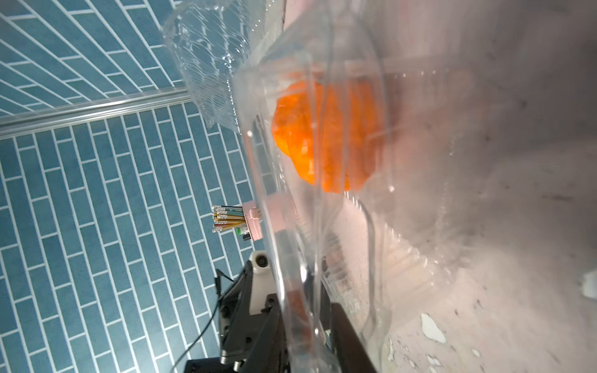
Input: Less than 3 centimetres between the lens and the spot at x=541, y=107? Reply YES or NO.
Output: NO
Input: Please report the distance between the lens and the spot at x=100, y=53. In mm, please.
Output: Approximately 433 millimetres.
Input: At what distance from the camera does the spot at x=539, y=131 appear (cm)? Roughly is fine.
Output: I'd say 6 centimetres.
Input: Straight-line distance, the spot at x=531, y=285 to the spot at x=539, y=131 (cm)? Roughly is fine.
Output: Looks like 5 centimetres.
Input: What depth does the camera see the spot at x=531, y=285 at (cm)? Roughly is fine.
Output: The spot at x=531, y=285 sits about 8 centimetres away.
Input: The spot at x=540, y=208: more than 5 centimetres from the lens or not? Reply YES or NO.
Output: YES
